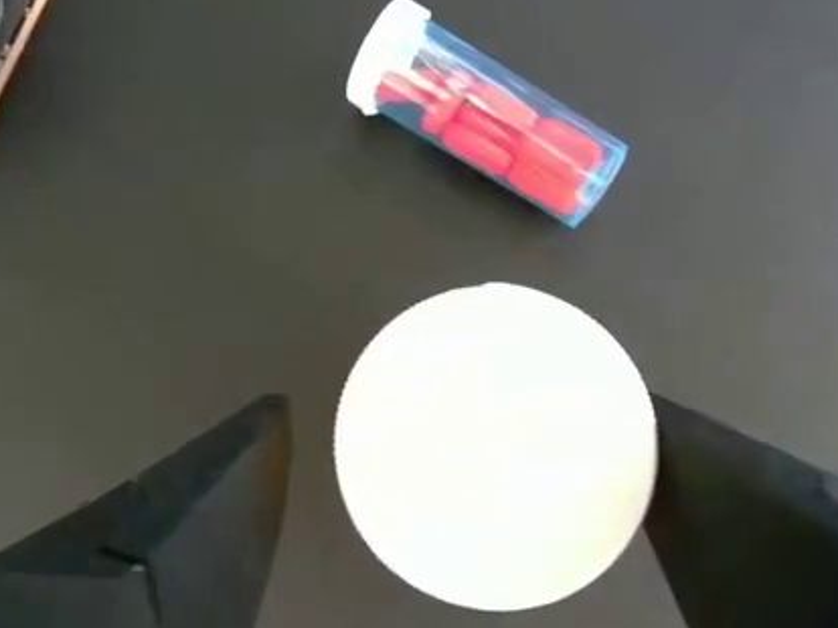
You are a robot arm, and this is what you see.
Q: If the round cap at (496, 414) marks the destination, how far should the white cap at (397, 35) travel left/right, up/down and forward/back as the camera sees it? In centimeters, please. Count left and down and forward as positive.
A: (-1.5, 7.7, -5.7)
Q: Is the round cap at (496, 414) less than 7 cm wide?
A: Yes
